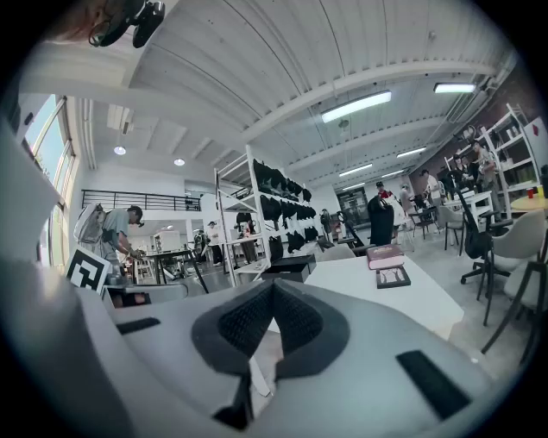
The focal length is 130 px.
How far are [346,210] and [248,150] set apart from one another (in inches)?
159.37

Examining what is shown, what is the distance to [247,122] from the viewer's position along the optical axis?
190.1 centimetres

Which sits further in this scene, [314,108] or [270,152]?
[270,152]

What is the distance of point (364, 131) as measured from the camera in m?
2.42

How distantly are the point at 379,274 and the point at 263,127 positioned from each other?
2.29 meters

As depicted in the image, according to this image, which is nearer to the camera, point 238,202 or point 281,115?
point 238,202

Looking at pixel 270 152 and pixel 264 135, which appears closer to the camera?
pixel 264 135

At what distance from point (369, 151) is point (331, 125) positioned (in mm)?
1956

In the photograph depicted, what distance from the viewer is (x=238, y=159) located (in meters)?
1.37

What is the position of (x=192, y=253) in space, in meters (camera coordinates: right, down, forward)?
(-1.141, 0.491, 1.612)

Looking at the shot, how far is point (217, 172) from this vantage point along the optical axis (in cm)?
154.5

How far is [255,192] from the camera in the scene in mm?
1232

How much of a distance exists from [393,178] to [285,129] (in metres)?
4.25

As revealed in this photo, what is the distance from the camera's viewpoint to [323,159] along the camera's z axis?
11.360 feet

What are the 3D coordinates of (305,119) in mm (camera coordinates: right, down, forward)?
(568, -1815, 1992)

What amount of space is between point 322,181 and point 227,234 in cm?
409.9

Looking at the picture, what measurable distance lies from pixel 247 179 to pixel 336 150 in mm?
2632

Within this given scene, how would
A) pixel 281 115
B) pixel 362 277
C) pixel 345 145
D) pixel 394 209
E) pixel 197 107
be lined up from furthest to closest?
pixel 345 145, pixel 281 115, pixel 197 107, pixel 394 209, pixel 362 277

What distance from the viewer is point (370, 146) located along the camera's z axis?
9.507ft

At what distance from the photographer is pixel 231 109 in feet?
5.08

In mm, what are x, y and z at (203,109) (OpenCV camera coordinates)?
(-999, -1552, 1366)

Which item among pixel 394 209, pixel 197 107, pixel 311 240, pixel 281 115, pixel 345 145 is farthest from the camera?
pixel 345 145

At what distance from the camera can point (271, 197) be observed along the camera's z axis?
1386 mm
